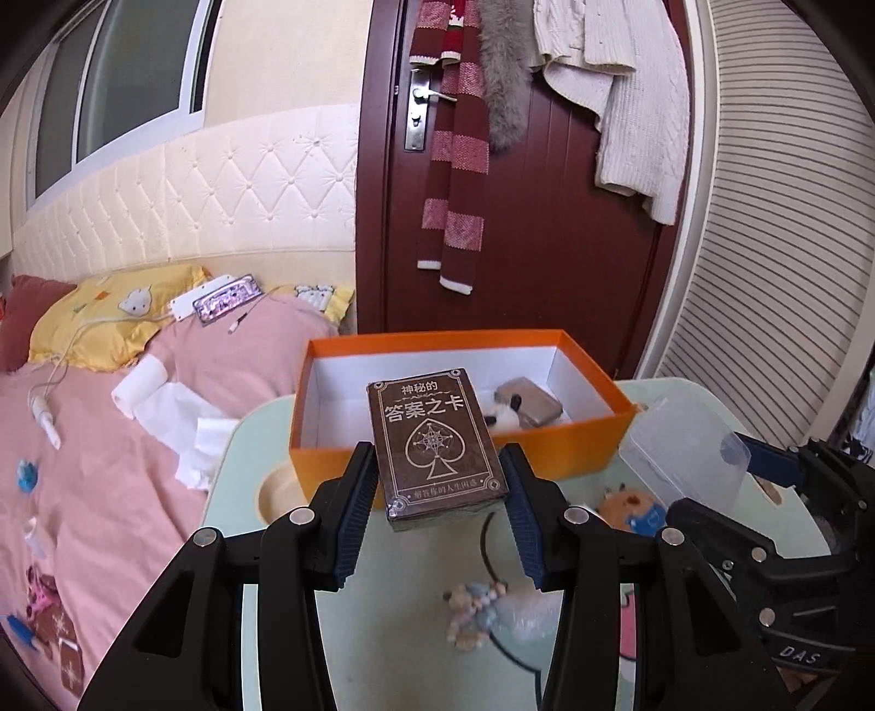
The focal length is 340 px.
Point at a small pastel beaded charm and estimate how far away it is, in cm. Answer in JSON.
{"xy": [476, 607], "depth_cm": 14.9}
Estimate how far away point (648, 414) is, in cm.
31.7
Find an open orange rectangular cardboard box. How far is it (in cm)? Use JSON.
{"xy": [547, 450], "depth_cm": 21.0}
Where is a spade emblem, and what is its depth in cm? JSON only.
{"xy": [434, 438], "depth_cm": 11.4}
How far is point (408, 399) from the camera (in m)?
0.127
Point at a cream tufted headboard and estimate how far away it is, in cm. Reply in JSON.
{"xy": [218, 203], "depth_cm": 61.1}
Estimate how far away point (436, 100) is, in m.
0.526
